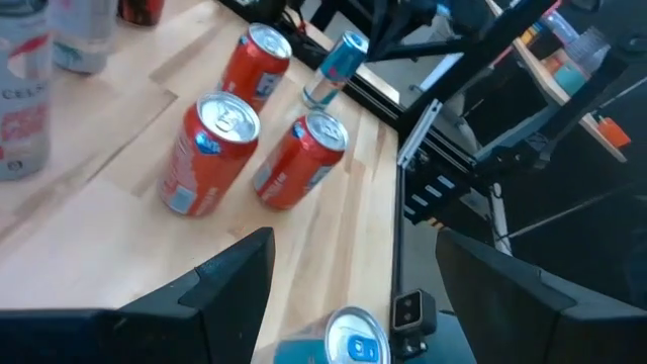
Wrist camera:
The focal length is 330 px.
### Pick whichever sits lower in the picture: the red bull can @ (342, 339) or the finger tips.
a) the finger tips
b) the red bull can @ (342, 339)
b)

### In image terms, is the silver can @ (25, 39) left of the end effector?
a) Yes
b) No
a)

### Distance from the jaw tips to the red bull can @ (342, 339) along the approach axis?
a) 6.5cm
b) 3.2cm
a)

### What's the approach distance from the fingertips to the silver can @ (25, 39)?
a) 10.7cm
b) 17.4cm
a)

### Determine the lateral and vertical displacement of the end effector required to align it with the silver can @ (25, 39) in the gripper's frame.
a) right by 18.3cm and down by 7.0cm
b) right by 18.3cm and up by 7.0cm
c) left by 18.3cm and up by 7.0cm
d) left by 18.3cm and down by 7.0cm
c)

